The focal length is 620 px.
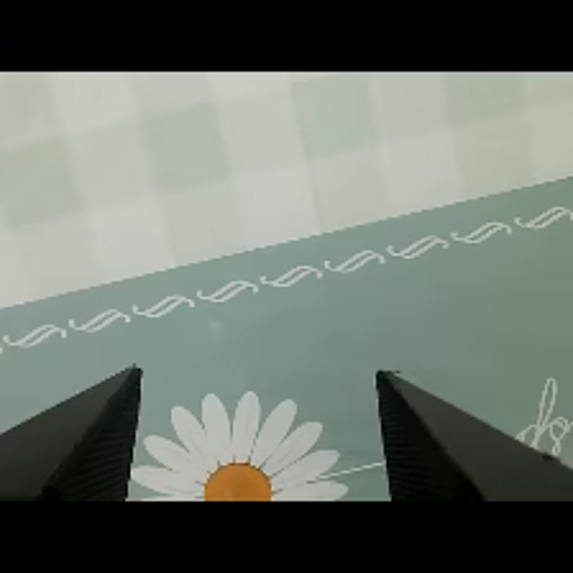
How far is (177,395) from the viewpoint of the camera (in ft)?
1.097

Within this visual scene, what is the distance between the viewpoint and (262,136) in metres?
0.318

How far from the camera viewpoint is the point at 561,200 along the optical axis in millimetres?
331

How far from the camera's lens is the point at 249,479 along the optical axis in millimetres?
343

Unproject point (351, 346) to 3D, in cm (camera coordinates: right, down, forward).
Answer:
(4.6, 2.7, 33.6)

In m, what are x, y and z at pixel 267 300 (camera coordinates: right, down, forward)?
(0.000, 0.002, 0.330)

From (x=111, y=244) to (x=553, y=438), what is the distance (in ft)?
0.882

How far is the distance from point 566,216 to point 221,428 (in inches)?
8.67

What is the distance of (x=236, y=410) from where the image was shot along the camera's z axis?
337 millimetres

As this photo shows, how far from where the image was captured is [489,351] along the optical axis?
34.0 centimetres

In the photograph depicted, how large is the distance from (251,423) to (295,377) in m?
0.035

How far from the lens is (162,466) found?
13.35 inches

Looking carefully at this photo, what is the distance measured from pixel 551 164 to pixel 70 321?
0.269 m

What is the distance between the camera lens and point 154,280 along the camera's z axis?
326 millimetres

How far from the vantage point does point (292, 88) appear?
12.41 inches

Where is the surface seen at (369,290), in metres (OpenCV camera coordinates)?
(0.056, -0.003, 0.332)

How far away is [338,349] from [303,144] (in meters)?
0.111

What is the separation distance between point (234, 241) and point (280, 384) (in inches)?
3.23
